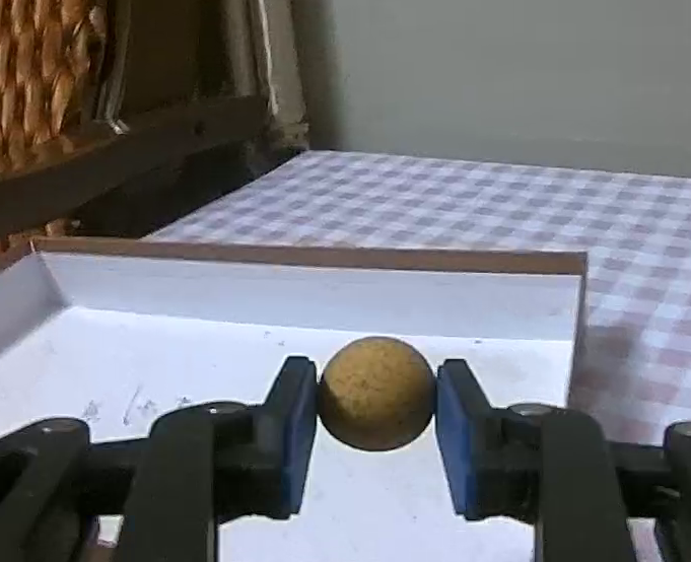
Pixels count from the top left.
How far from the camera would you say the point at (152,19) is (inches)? Depth: 26.3 in.
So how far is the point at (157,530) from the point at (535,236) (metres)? Just about 0.428 m.
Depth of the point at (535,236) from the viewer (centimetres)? Close to 47.2 cm.
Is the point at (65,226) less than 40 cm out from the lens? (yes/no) no
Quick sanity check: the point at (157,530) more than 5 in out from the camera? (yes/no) no
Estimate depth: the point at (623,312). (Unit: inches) About 14.4 in from the camera.
